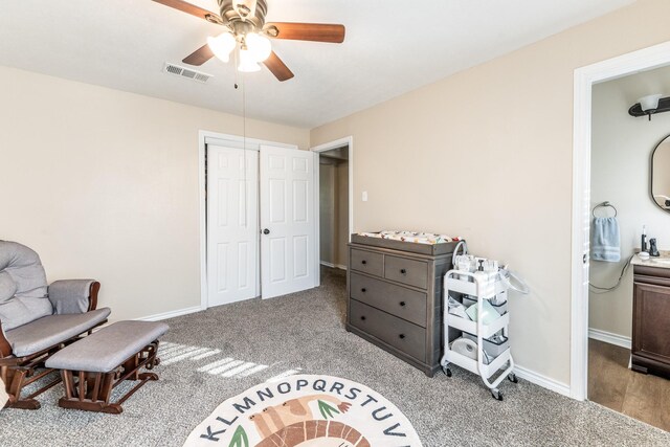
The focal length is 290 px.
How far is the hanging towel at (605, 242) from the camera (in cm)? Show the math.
Endpoints: (605, 217), (605, 262)
True span ≈ 39.2 cm
Span in pixels = 262 - 217 = 45 px
Depth = focal length × true span / span in pixels = 290 × 39.2 / 45 = 252.6 cm
